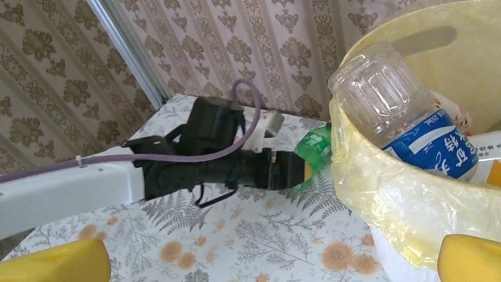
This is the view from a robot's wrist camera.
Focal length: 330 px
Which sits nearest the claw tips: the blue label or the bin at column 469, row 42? the blue label
